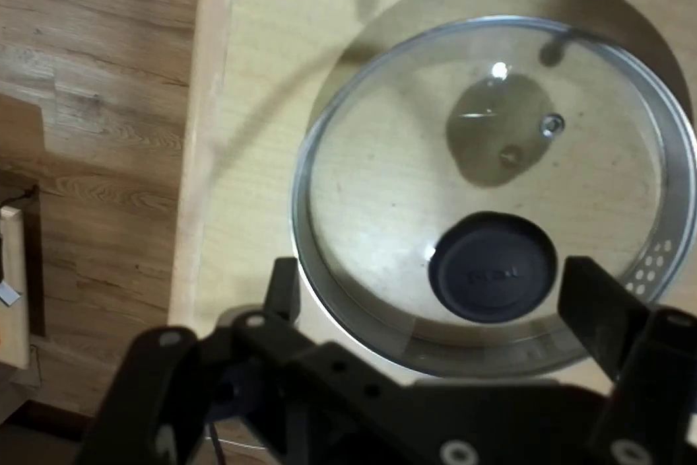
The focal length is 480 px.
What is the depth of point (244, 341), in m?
0.108
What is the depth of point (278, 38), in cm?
25.9
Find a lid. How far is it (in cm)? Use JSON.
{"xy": [481, 172], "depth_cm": 27.1}
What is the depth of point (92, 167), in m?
1.206
